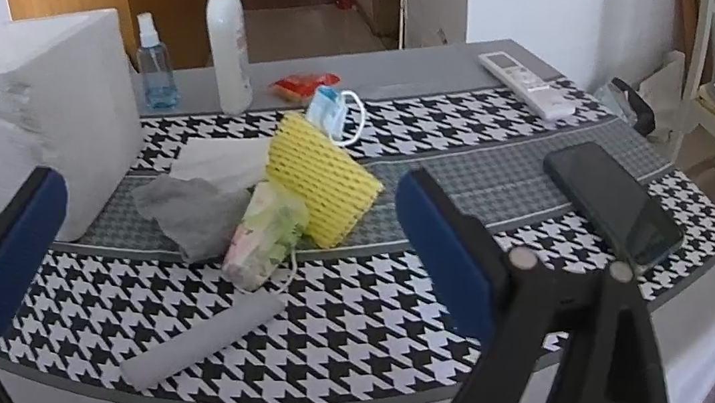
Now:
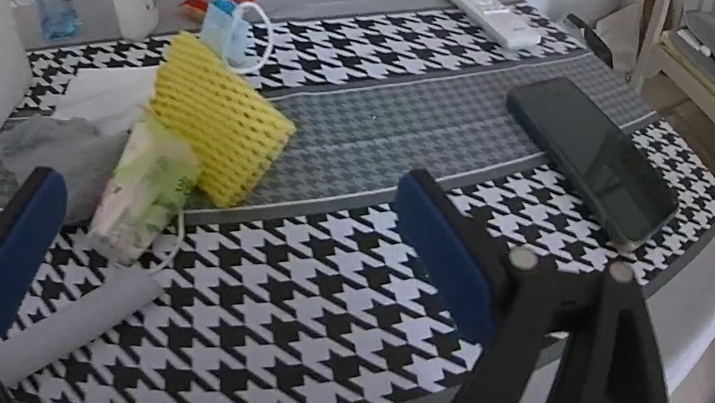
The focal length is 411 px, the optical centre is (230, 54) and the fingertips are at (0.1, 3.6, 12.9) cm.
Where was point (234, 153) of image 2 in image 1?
[336, 206]
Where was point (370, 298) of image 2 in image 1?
[438, 310]
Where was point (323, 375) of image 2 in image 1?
[405, 363]
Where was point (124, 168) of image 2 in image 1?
[253, 216]
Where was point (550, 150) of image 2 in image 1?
[576, 201]
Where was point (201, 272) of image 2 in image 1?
[310, 294]
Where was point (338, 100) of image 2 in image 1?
[409, 167]
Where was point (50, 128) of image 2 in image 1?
[178, 185]
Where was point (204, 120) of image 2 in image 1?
[312, 182]
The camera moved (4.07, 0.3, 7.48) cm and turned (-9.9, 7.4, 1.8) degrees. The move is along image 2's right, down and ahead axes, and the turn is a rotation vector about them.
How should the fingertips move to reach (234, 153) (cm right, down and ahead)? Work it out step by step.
Same point in image 1: (336, 206)
Lens distortion: too large to triangulate
Depth by eye ≈ 22.9 cm
Right of the camera = (x - centre x) * depth / focal length = (234 - 230) * 22.9 / 411 = 0.2 cm
Down from the camera = (y - centre y) * depth / focal length = (153 - 54) * 22.9 / 411 = 5.5 cm
From the fingertips = (right, down, depth) - fingertips = (0.2, 5.5, 22.9) - (0.1, 3.6, 12.9) = (0.1, 1.9, 10.0) cm
If I closed now, would that point be between the fingertips? no
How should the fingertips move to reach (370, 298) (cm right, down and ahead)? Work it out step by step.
Same point in image 1: (438, 310)
Lens distortion: too large to triangulate
Depth by eye ≈ 16.4 cm
Right of the camera ≈ 6.7 cm
Down from the camera ≈ 11.7 cm
From the fingertips = (right, down, depth) - fingertips = (6.7, 11.7, 16.4) - (0.1, 3.6, 12.9) = (6.6, 8.1, 3.5) cm
If I closed now, would that point be between the fingertips? no
